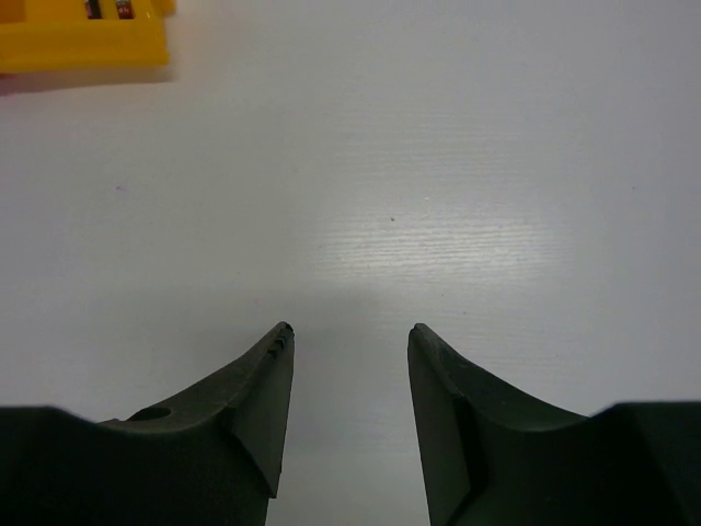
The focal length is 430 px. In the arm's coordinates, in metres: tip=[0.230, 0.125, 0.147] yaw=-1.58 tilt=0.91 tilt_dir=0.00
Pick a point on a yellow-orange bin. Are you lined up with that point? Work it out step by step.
Yellow-orange bin: pixel (45, 33)
Where the gripper would land if lowered vertically: (356, 313)
Error right in the image ≈ -0.194 m
Error up in the image ≈ 0.179 m
Image right, in the arm's axes = (cos(yaw), sin(yaw)) = (cos(-1.58), sin(-1.58)) = (-0.009, -1.000)
Image up, in the arm's axes = (-sin(yaw), cos(yaw)) = (1.000, -0.009)
Move = error right × image right + error up × image up = -0.194 × (-0.009, -1.000) + 0.179 × (1.000, -0.009) = (0.181, 0.192) m
Target = tip + move = (0.230, 0.125) + (0.181, 0.192) = (0.411, 0.317) m
Distance to move = √(0.181² + 0.192²) = 0.264 m
Lined up (within 0.02 m)? 0.264 ≥ 0.02, so no
